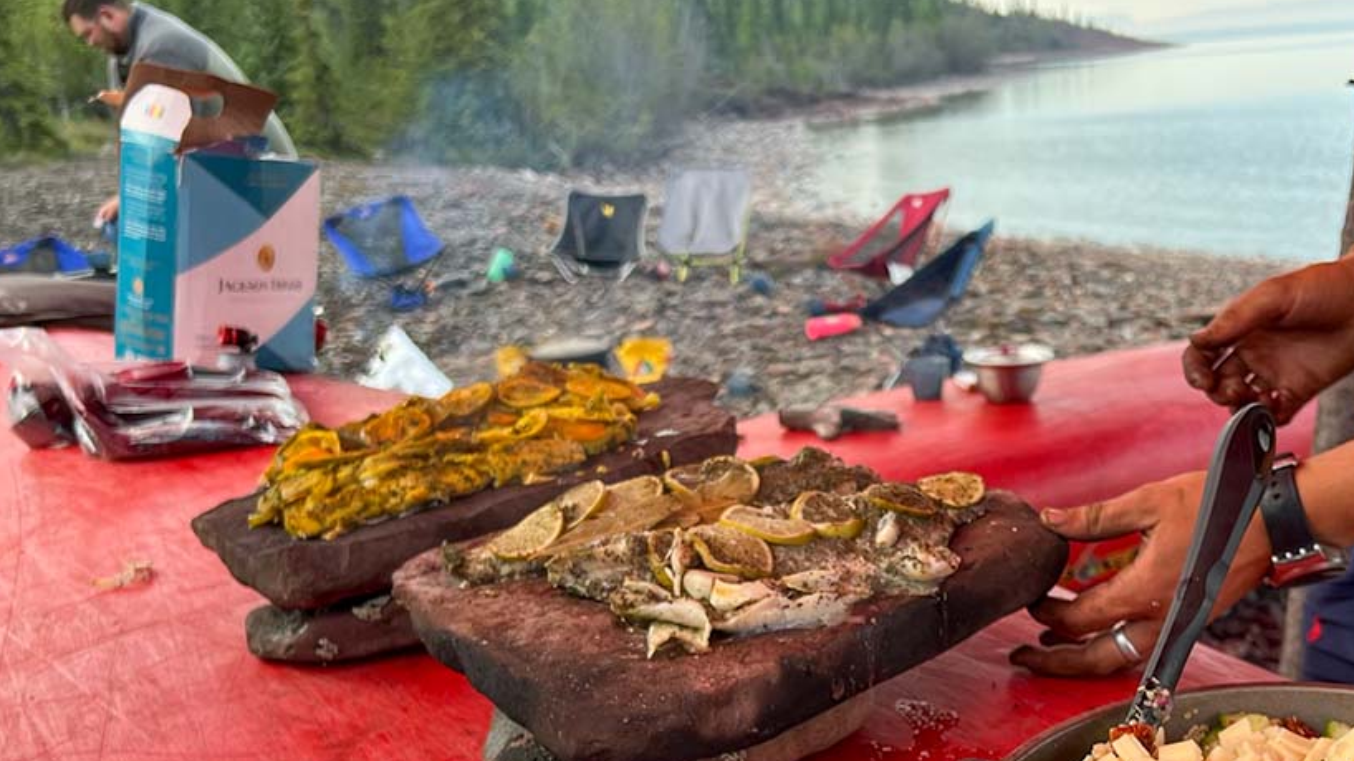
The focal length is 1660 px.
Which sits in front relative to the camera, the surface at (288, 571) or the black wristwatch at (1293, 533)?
The black wristwatch at (1293, 533).
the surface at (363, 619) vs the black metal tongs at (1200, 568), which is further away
The surface at (363, 619).
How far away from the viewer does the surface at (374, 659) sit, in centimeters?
110.6 cm.
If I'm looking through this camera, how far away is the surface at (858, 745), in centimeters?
95.3 cm.
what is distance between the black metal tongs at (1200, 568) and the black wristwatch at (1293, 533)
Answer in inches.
4.1 in.
